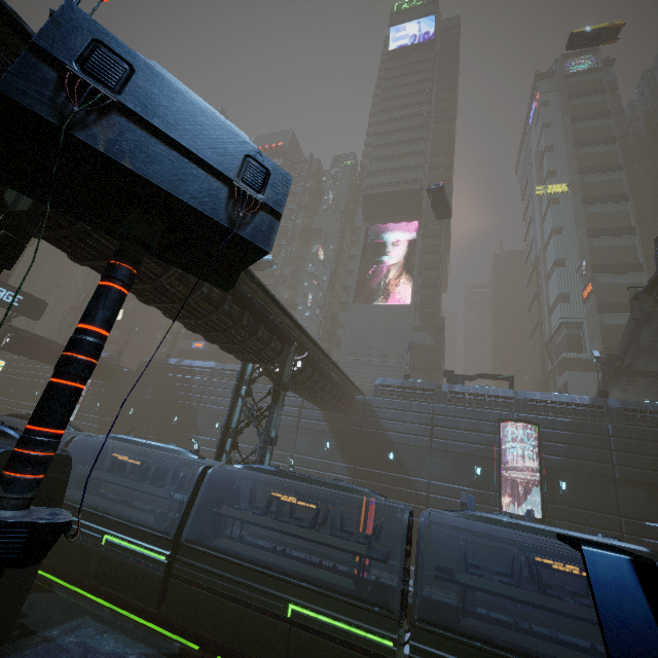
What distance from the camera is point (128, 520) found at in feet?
45.9

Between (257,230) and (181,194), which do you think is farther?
(257,230)

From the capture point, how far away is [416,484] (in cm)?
2588

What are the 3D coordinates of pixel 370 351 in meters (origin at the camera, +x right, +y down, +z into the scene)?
(5.54, 2.94, 43.75)

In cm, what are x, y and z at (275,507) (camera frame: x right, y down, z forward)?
(-472, 1560, 2877)

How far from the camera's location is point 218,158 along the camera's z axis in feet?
12.3

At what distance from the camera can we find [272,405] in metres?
17.7

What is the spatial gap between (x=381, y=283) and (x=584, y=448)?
50254 millimetres

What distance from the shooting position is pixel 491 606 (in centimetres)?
1060

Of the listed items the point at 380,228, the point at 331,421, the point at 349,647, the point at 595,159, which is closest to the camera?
the point at 349,647

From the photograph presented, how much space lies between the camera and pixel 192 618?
36.5 ft

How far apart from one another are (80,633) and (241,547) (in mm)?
6195

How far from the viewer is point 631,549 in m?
9.16

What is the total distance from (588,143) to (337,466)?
63.3 m

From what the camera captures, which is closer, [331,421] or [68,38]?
[68,38]

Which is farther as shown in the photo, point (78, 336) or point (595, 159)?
point (595, 159)

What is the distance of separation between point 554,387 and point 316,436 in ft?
126

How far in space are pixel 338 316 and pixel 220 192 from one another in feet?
156

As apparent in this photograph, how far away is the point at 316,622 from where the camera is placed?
9836 mm

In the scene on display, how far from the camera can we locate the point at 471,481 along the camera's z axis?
25.0 m

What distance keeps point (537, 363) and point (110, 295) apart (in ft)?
221

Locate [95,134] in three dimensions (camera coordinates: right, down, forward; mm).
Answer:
(-2130, -1774, 2996)

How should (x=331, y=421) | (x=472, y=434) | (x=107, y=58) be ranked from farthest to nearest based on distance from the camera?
(x=331, y=421), (x=472, y=434), (x=107, y=58)
